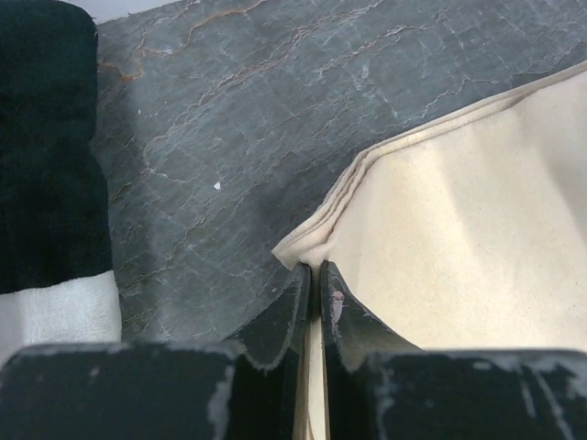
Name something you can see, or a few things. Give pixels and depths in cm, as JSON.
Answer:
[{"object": "pillow", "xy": [8, 147], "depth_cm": 17.1}, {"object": "beige cloth wrap", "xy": [494, 228], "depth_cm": 25.2}]

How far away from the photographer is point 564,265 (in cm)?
24.6

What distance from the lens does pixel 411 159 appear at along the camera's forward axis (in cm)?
25.7

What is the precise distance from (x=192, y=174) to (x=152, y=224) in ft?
0.125

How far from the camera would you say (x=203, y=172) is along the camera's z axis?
0.822 feet

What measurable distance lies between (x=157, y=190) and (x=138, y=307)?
0.231 ft

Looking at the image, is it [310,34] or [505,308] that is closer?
[505,308]

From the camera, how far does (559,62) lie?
0.286 m

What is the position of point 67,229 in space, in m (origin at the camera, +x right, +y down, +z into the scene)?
(-0.099, 0.004, 0.181)

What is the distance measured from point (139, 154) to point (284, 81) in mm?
103

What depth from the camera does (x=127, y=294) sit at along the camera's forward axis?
0.238 metres

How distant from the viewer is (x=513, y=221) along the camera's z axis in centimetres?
25.1

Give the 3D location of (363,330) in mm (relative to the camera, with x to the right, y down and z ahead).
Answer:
(15, 23, 82)

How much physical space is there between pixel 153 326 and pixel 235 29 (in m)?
0.195

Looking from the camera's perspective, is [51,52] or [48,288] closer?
[48,288]

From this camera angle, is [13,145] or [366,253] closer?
[13,145]

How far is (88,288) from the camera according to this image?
0.183 meters

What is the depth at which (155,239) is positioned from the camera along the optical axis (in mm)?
243
